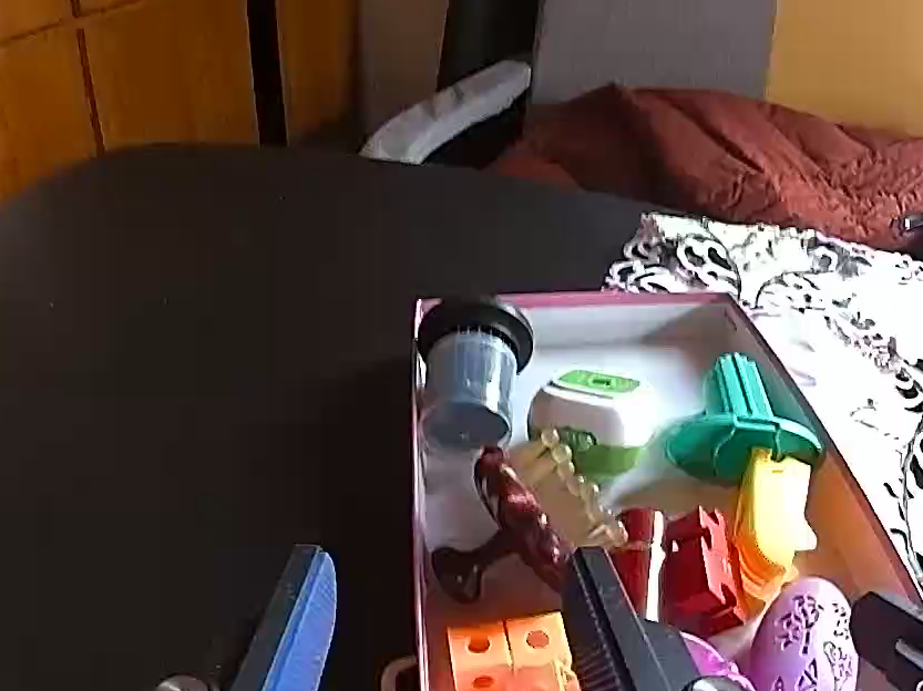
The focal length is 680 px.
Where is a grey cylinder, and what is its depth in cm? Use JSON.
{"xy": [469, 373], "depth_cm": 30.4}
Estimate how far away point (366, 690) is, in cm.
22.8
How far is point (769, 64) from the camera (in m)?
0.864
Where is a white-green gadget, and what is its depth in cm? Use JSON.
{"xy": [591, 423], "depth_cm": 26.9}
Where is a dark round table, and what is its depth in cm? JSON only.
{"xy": [131, 318], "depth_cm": 43.2}
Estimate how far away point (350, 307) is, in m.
0.432
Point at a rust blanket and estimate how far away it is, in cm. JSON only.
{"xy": [796, 163], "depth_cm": 73.0}
